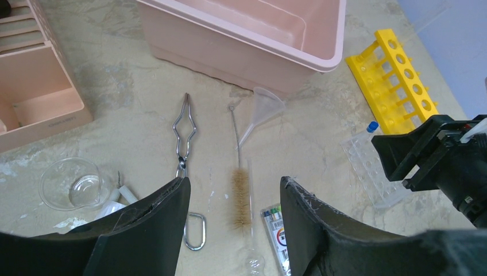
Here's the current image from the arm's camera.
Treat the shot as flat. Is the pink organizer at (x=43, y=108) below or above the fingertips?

Above.

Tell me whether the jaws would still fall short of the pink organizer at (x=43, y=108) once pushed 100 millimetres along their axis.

Yes.

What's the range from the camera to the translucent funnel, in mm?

438 millimetres.

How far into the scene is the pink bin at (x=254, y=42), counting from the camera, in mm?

299 millimetres.

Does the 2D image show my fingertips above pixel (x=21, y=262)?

Yes.

